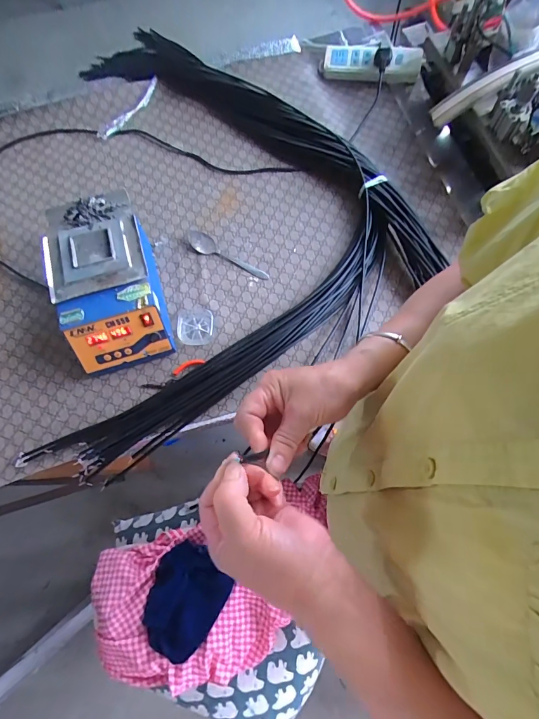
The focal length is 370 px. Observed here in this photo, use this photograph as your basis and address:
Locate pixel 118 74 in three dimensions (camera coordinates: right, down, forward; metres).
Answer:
(-0.257, -0.484, 0.620)

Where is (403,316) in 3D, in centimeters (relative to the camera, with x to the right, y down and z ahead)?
(13.3, -4.2, 36.1)

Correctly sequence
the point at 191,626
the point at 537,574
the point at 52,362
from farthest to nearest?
the point at 52,362 > the point at 191,626 > the point at 537,574

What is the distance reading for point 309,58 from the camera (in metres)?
0.571

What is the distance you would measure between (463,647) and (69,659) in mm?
1218

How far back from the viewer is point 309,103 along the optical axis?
611mm

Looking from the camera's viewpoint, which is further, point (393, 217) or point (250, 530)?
point (393, 217)

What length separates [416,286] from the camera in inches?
23.64

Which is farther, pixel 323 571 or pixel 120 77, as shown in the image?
pixel 120 77

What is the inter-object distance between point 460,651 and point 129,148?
753 mm

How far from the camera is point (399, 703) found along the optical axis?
20.4 centimetres

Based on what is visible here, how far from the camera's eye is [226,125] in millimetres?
628

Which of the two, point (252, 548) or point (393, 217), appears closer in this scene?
point (252, 548)

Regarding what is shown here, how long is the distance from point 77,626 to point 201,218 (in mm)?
1008

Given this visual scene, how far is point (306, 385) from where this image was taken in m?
0.298

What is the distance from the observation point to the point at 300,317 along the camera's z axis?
588 mm

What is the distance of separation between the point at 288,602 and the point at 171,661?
0.397 meters

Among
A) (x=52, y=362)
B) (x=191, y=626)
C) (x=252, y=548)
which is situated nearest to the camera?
(x=252, y=548)

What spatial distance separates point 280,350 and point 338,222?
9.89 inches

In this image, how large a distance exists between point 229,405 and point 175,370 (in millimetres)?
102

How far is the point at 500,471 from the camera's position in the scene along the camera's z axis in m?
0.193

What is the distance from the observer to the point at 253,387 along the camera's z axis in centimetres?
57.1

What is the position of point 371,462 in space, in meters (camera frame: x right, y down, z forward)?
(0.086, 0.087, 0.310)
